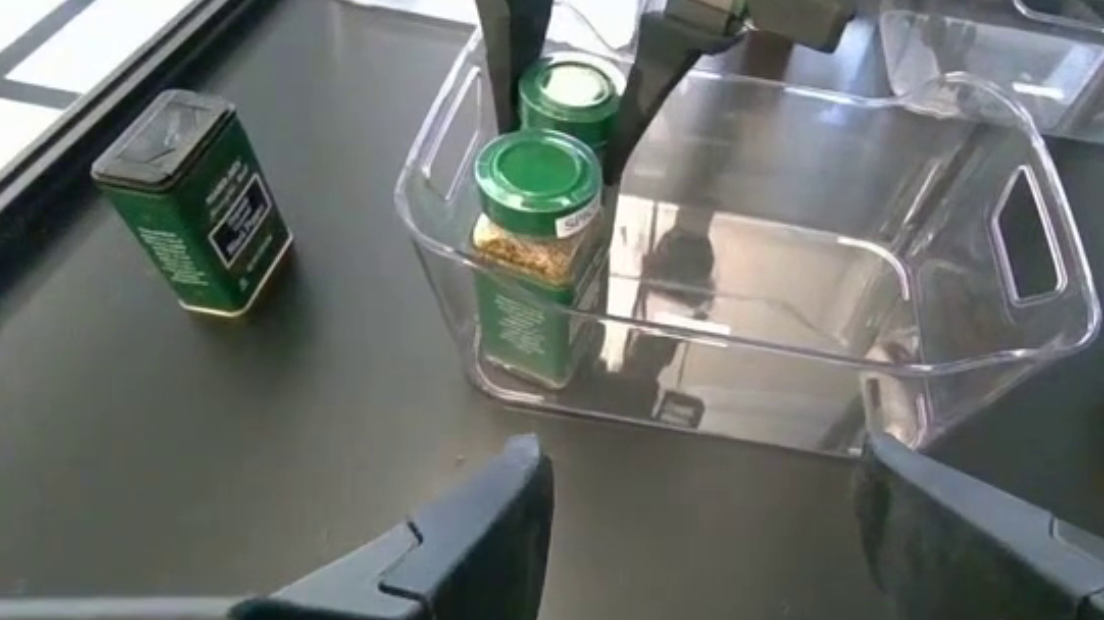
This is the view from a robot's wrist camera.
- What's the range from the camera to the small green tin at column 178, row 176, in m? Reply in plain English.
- Estimated at 0.256 m.
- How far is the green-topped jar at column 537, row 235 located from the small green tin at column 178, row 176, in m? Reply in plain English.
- Just about 0.150 m.
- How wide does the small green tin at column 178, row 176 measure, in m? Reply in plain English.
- Something like 0.058 m.
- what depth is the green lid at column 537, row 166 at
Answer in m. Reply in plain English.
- Somewhere near 0.233 m.
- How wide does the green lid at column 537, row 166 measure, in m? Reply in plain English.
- Roughly 0.042 m.
